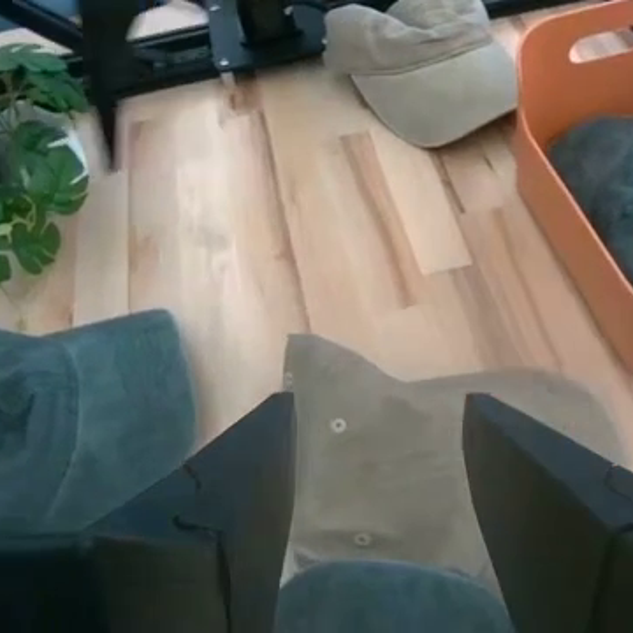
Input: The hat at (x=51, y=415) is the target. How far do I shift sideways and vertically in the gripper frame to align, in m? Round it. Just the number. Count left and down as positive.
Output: [0.18, 0.12]
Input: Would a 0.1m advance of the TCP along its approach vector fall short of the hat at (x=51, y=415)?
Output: yes
